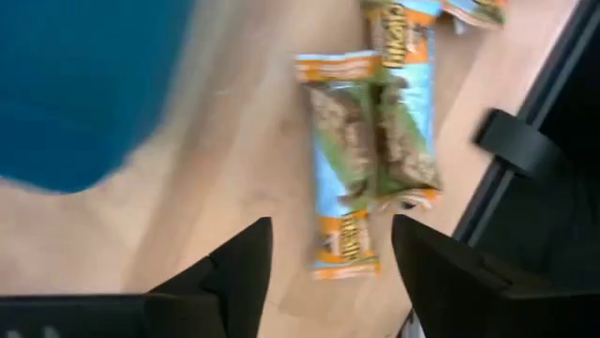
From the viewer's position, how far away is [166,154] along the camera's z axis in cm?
17.7

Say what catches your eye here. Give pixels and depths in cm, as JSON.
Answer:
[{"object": "Granola Bars", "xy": [361, 161], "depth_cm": 18.0}]

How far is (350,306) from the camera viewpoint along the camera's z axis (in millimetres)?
214

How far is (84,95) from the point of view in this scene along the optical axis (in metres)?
0.162

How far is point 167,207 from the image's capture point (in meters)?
0.184

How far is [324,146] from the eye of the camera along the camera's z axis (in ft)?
0.565

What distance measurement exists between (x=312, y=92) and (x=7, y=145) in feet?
0.445

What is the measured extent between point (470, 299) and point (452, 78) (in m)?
0.160

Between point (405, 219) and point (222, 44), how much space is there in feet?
0.442

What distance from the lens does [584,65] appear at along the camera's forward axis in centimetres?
20.0

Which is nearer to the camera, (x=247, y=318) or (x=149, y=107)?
(x=247, y=318)

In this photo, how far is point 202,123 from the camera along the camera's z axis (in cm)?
17.6

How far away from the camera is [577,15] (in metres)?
0.190

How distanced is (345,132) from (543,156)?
0.463 feet

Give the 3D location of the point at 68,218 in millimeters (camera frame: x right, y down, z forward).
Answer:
(-138, 27, 178)

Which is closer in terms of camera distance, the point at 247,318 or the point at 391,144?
the point at 247,318

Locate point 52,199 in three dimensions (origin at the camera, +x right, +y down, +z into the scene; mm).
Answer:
(-145, 16, 174)
